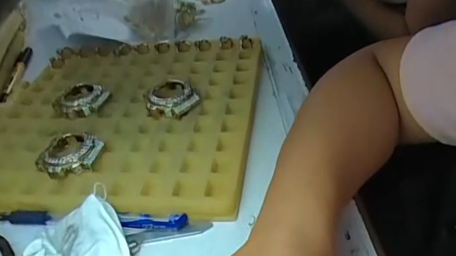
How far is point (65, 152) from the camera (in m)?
0.341
